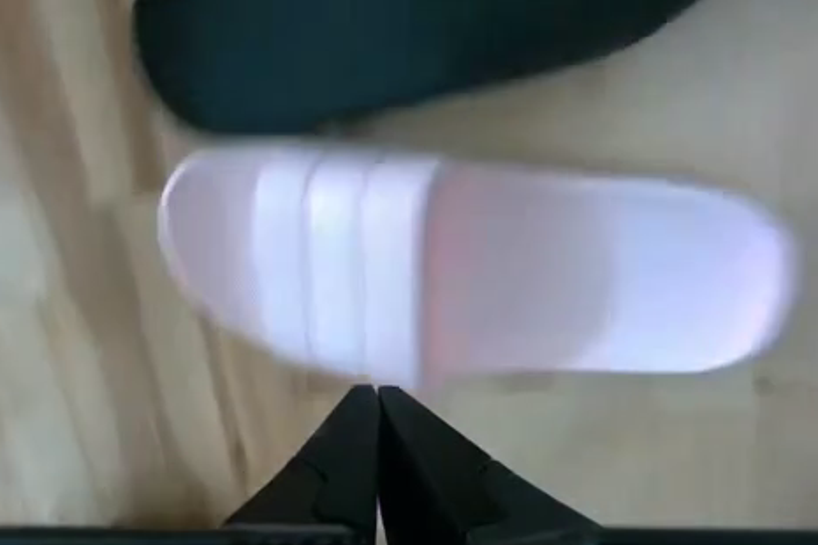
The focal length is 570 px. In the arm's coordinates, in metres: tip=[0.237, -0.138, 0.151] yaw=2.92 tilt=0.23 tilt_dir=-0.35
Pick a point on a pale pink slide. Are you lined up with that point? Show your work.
Pale pink slide: at (417, 269)
Going straight down, the gripper lands at: (434, 261)
Offset right in the picture ~ -0.007 m
Offset up in the picture ~ -0.003 m
Picture right, in the arm's axes = (cos(yaw), sin(yaw)) = (cos(2.92), sin(2.92)) = (-0.976, 0.220)
Picture up, in the arm's axes = (-sin(yaw), cos(yaw)) = (-0.220, -0.976)
Move = offset right * picture right + offset up * picture up = -0.007 * (-0.976, 0.220) + (-0.003) * (-0.220, -0.976) = (0.007, 0.001) m
Goal = tip + move = (0.237, -0.138) + (0.007, 0.001) = (0.244, -0.137) m
Length of the move = sqrt(0.007**2 + 0.001**2) = 0.007 m
Lined up (within 0.02 m)? 0.007 < 0.02, so yes
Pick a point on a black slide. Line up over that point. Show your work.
Black slide: at (268, 64)
Going straight down, the gripper lands at: (434, 261)
Offset right in the picture ~ -0.070 m
Offset up in the picture ~ 0.078 m
Picture right, in the arm's axes = (cos(yaw), sin(yaw)) = (cos(2.92), sin(2.92)) = (-0.976, 0.220)
Picture up, in the arm's axes = (-sin(yaw), cos(yaw)) = (-0.220, -0.976)
Move = offset right * picture right + offset up * picture up = -0.070 * (-0.976, 0.220) + 0.078 * (-0.220, -0.976) = (0.051, -0.092) m
Goal = tip + move = (0.237, -0.138) + (0.051, -0.092) = (0.288, -0.230) m
Length of the move = sqrt(0.051**2 + (-0.092)**2) = 0.105 m
Lined up to begin with (within 0.02 m)? 0.105 >= 0.02, so no
